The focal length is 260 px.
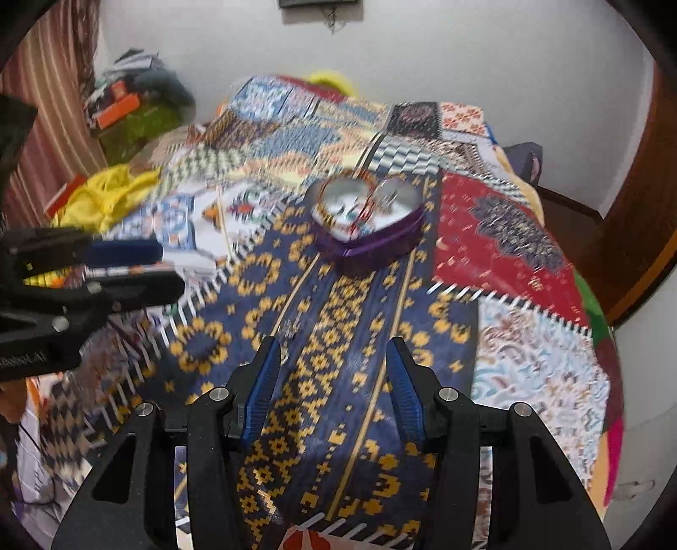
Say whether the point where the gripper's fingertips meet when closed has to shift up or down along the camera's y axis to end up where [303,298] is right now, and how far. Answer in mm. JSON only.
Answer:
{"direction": "up", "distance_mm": 24}

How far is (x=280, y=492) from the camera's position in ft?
0.30

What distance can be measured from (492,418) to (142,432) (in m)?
0.11

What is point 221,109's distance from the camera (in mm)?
604

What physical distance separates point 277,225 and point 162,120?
1.68 m

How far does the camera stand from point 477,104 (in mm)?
987

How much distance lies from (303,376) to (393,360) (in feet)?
0.18

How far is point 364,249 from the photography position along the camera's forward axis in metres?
0.17

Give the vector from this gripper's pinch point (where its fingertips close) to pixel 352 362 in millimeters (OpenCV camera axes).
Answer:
(12, 11, 15)

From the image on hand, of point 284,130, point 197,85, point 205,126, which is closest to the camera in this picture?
point 284,130

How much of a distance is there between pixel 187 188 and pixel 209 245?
0.10 metres

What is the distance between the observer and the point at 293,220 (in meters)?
0.24

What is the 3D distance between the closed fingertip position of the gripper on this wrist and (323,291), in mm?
60

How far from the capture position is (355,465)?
102 mm

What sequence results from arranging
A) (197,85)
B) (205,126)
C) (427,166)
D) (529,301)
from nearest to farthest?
1. (529,301)
2. (427,166)
3. (205,126)
4. (197,85)

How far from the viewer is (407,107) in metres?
0.60

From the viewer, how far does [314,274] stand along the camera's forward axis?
194 mm

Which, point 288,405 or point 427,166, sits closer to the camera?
point 288,405

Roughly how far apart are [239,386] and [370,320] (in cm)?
9.7

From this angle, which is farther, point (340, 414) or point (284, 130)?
point (284, 130)

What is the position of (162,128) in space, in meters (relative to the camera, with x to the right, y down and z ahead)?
(-1.062, -0.957, 1.193)

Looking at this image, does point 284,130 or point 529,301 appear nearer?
point 529,301

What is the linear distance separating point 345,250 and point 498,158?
21.84 inches

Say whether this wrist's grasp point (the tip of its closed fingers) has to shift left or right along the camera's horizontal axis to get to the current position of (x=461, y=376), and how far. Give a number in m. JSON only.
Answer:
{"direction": "right", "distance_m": 0.071}

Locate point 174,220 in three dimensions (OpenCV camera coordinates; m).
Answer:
(-0.152, -0.058, 0.218)

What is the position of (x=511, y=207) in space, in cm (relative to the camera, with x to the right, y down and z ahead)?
(20.2, -8.0, 23.2)

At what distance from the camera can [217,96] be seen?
123.1 cm
